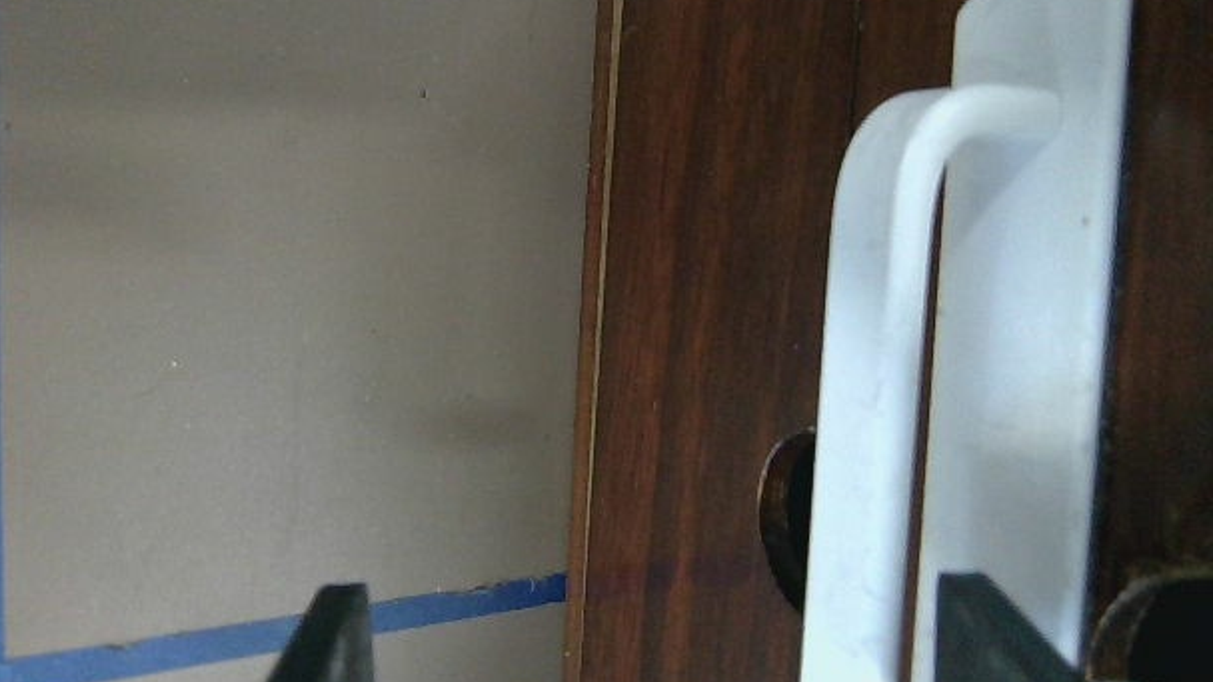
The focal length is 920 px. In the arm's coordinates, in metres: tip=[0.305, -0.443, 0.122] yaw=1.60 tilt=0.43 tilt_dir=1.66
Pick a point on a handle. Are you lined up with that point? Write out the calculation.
Handle: at (1024, 133)
Where the gripper would land: (441, 432)
Gap right in the image ≈ 0.042 m
Gap up in the image ≈ 0.078 m
Image right, in the arm's axes = (cos(yaw), sin(yaw)) = (cos(1.60), sin(1.60)) = (-0.029, 1.000)
Image up, in the arm's axes = (-sin(yaw), cos(yaw)) = (-1.000, -0.029)
Move = gap right × image right + gap up × image up = 0.042 × (-0.029, 1.000) + 0.078 × (-1.000, -0.029) = (-0.079, 0.040) m
Target = tip + move = (0.305, -0.443) + (-0.079, 0.040) = (0.226, -0.403) m
Distance to move = √((-0.079)² + 0.040²) = 0.089 m
Lined up (within 0.02 m)? 0.089 ≥ 0.02, so no
